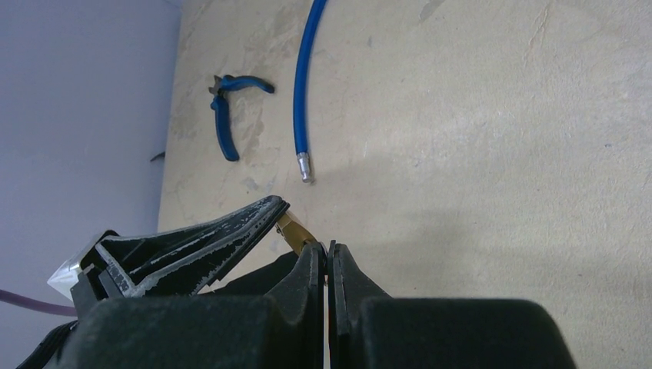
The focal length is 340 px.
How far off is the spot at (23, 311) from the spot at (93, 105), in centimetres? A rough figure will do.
34 cm.
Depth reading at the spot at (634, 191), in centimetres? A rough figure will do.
17 cm.
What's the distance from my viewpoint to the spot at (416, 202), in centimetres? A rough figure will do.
26 cm.
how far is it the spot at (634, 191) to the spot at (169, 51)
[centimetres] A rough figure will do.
78 cm.
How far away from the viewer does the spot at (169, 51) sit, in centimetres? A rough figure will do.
70 cm.
